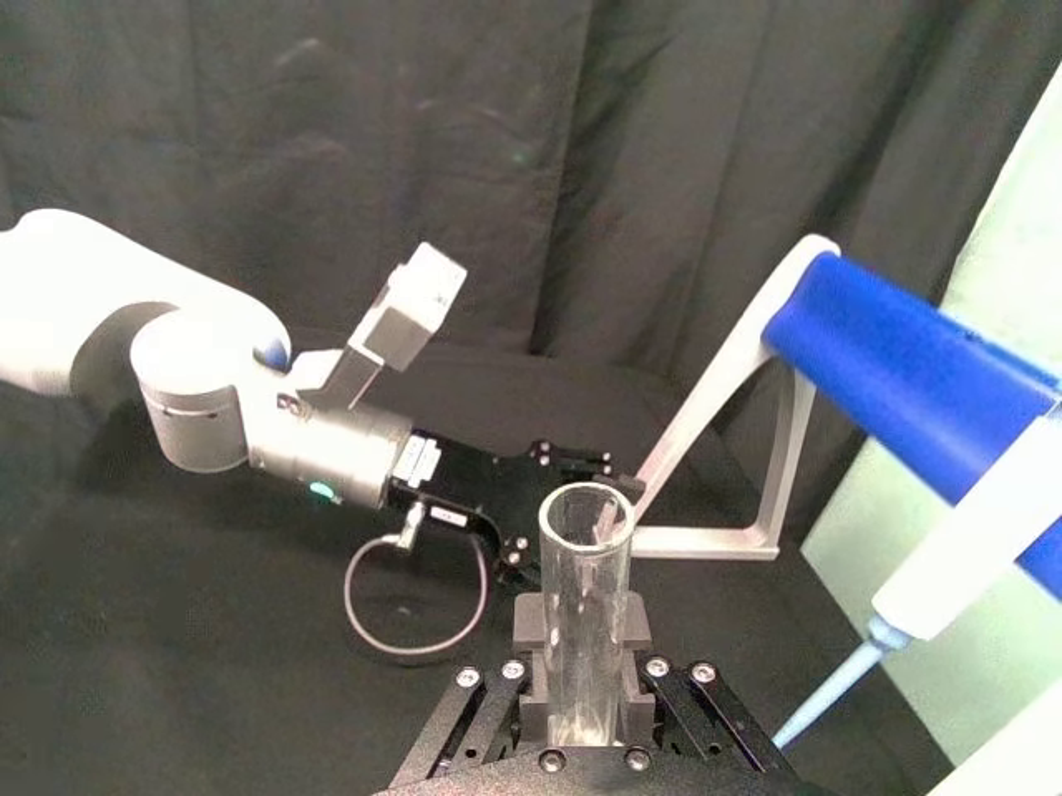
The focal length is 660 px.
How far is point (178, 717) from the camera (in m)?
0.34
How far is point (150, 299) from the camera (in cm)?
37.7
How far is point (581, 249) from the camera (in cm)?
79.4
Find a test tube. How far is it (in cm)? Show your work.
Pixel: (584, 518)
Opposite edges: (545, 614), (624, 614)
Size in pixels = 624 − 545 = 79 px
True size ≈ 1.9 cm
Depth = focal length × true size ÷ size in pixels = 660 × 1.9 ÷ 79 = 15.9 cm
